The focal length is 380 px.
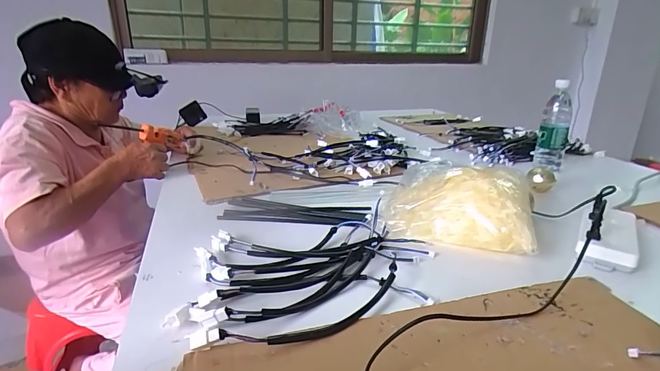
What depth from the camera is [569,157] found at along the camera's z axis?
3.765 ft

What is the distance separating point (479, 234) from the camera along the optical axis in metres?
0.58

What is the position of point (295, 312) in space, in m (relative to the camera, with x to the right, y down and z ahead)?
(-0.040, 0.148, 0.443)

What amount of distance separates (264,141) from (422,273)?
0.89m

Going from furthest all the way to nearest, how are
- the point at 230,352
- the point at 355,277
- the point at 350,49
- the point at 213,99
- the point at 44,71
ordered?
the point at 350,49 → the point at 213,99 → the point at 44,71 → the point at 355,277 → the point at 230,352

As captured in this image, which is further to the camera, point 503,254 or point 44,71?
point 44,71

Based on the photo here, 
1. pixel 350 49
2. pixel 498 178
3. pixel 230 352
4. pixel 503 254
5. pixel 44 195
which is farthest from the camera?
pixel 350 49

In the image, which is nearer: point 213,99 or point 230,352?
point 230,352

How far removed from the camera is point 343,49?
2.49m

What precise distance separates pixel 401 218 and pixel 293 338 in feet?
1.05

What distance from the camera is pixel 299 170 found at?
917mm

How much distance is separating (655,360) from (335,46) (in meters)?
2.33

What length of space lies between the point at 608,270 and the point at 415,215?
0.924 ft

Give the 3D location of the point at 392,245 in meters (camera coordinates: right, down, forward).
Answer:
(0.095, 0.092, 0.582)

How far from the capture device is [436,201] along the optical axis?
0.62 metres

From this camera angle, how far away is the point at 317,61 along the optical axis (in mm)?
2320

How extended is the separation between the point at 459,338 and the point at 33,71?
3.382 ft

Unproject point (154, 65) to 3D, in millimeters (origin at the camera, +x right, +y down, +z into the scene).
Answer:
(-889, -607, 1925)

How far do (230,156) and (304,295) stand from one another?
687 millimetres

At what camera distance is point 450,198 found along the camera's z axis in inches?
24.72

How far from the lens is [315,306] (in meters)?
0.46

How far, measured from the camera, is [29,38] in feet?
2.74

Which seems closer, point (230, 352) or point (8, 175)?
point (230, 352)
